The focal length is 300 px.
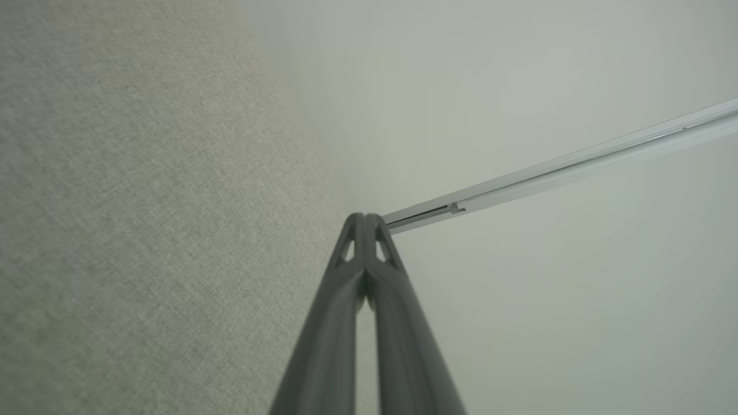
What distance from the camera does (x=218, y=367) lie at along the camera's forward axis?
0.525ft

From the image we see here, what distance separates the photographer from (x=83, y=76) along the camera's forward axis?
0.475ft

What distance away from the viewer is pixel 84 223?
0.127m

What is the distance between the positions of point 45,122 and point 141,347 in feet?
0.358

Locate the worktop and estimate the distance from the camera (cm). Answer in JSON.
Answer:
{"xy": [136, 205], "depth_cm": 14.9}

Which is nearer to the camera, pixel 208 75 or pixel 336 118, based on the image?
pixel 208 75

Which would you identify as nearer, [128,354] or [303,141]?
[128,354]

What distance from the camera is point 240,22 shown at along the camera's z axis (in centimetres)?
31.1

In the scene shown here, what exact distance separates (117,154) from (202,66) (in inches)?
4.61

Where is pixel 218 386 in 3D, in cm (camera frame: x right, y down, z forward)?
(-8.0, 9.5, 15.6)

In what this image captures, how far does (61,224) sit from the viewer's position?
119 millimetres

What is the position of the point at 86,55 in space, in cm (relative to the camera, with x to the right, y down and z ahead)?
(-15.0, -8.1, 15.0)

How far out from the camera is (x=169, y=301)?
0.149m

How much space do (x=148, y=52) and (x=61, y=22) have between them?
0.048 m

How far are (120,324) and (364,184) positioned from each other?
2.093 feet

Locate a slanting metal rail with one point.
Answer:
[592, 157]

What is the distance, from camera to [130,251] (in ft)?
0.461

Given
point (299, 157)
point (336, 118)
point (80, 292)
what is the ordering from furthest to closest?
point (336, 118)
point (299, 157)
point (80, 292)

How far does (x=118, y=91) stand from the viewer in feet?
0.525
